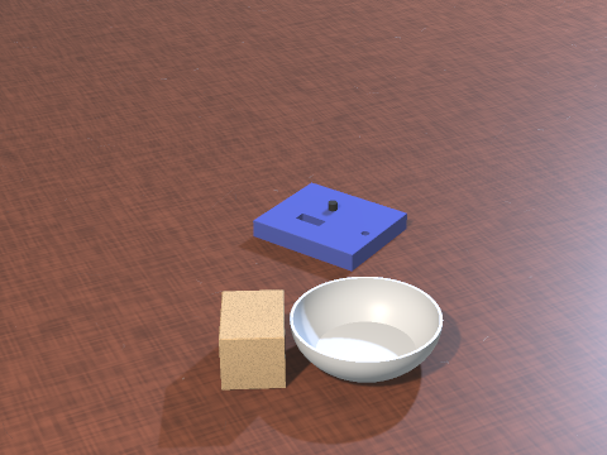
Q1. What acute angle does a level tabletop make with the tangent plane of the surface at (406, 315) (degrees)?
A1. 52

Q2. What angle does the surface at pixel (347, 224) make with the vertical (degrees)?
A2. 90

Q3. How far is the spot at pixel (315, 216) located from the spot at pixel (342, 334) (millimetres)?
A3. 187

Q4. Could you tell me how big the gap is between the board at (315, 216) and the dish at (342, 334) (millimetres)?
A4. 72

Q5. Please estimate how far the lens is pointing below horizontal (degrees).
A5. 30

